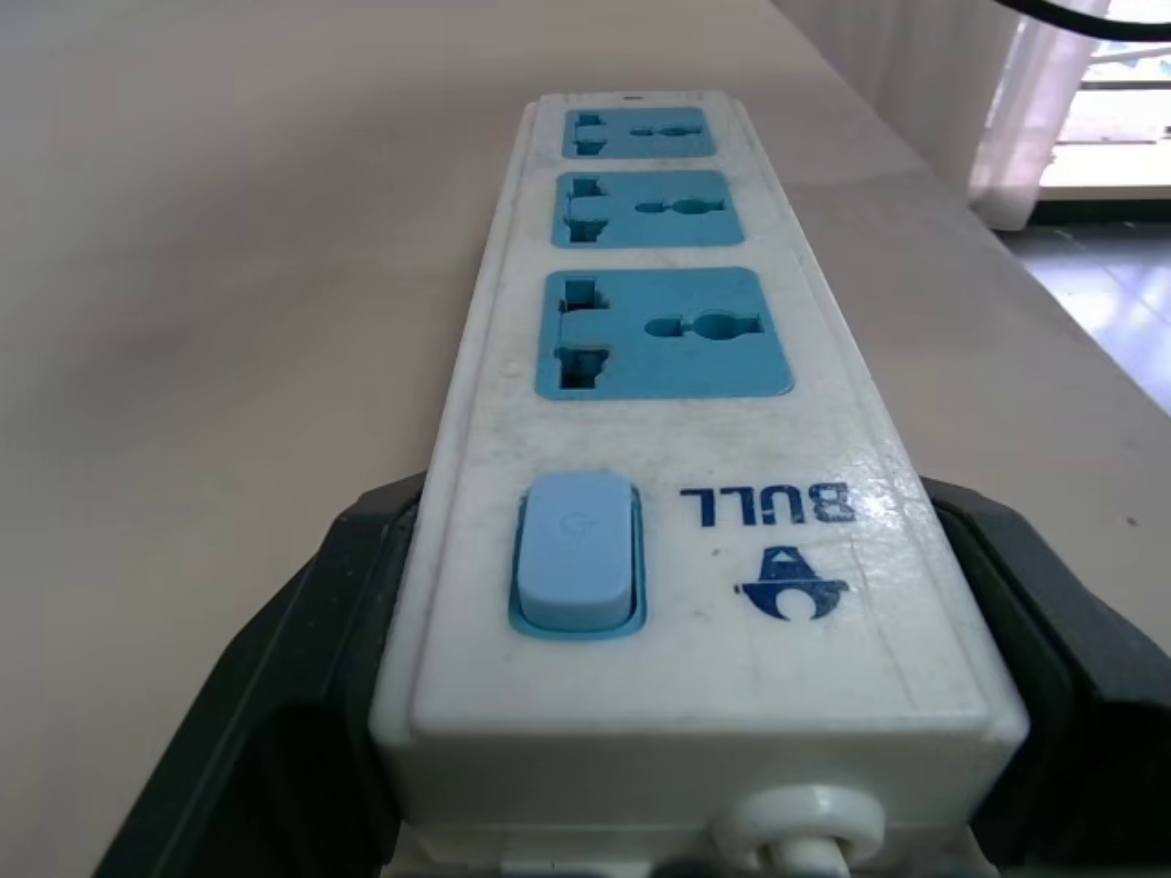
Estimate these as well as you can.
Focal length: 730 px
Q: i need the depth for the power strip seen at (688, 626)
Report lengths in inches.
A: Approximately 2.5 in
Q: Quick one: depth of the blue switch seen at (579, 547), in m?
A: Approximately 0.065 m
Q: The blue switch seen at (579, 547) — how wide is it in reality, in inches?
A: Approximately 0.4 in
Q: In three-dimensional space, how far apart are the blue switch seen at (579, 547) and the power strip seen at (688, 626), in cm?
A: Approximately 1.2 cm
